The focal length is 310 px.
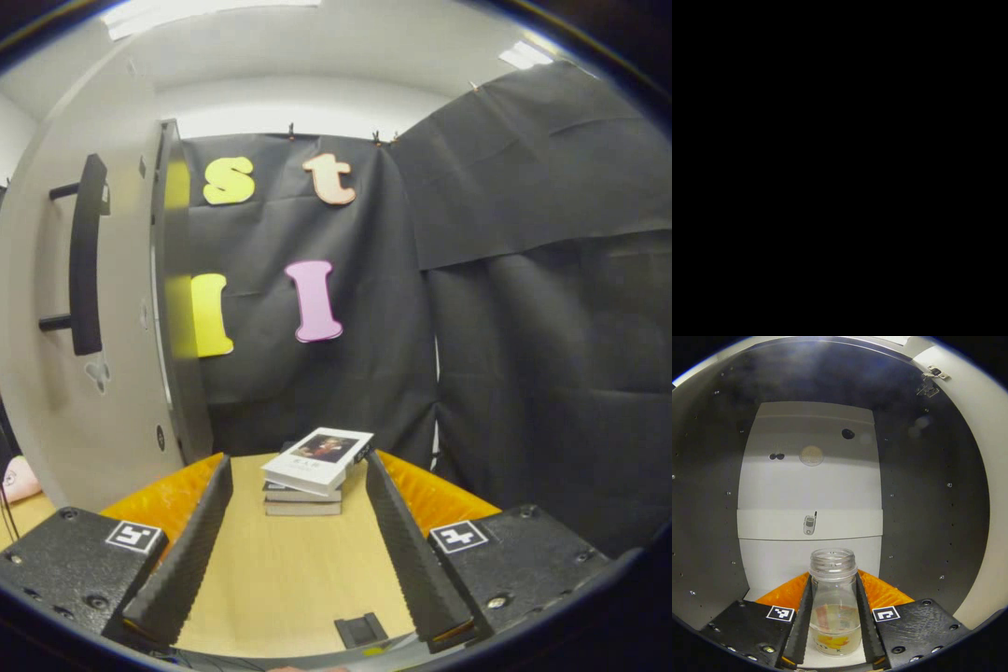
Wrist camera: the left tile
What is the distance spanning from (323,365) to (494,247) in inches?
26.74

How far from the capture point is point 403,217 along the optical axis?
0.950m

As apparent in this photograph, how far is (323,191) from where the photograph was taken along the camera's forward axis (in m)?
0.902

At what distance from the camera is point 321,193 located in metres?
0.900

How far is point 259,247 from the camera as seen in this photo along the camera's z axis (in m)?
0.856

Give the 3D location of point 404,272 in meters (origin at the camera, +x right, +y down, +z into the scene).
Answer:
(0.229, -0.237, 0.951)

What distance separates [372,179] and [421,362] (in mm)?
732

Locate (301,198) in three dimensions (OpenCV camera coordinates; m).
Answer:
(-0.098, -0.510, 0.881)

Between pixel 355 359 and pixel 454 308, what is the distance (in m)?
0.383

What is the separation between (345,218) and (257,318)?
458 mm

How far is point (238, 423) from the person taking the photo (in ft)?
2.813

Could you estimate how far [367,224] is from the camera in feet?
3.030

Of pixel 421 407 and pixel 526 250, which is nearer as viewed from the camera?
pixel 526 250

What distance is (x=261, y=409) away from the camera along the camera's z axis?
0.868 metres

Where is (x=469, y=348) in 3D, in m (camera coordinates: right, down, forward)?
(0.445, 0.041, 0.931)

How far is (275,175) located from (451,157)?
23.92 inches

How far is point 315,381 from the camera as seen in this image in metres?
0.903

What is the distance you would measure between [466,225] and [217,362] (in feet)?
3.017

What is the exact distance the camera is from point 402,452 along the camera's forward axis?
1010 mm
